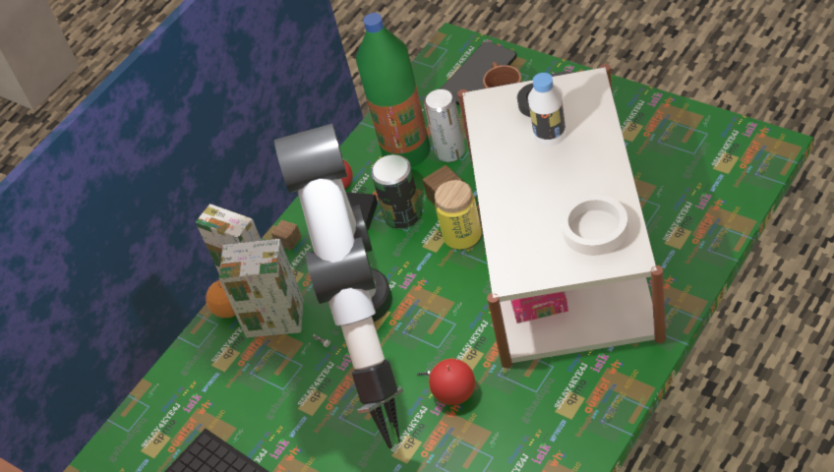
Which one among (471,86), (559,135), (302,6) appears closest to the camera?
(559,135)

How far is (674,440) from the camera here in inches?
110.19

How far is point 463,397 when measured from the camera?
1977 millimetres

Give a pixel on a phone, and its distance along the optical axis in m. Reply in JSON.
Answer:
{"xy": [478, 68], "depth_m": 2.458}

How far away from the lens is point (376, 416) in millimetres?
1824

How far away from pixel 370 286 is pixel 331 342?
33.4cm

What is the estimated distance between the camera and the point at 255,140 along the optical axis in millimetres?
2701

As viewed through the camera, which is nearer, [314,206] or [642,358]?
[314,206]

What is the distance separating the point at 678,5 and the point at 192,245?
1.671 meters

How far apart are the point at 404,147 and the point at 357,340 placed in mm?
569

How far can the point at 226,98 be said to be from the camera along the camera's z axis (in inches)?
101.44

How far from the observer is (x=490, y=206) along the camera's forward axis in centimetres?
202.3

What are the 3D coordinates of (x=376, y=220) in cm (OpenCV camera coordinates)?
(-7.0, -2.6, 227.3)

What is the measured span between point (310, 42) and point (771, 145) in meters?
0.998

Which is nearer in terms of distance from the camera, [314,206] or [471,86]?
[314,206]

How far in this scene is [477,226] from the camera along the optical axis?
2179 mm

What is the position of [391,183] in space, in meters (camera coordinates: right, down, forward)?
(-0.041, -0.086, 2.158)

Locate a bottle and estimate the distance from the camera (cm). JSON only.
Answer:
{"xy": [547, 111], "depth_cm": 202.2}

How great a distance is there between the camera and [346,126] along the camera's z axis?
2.972 m
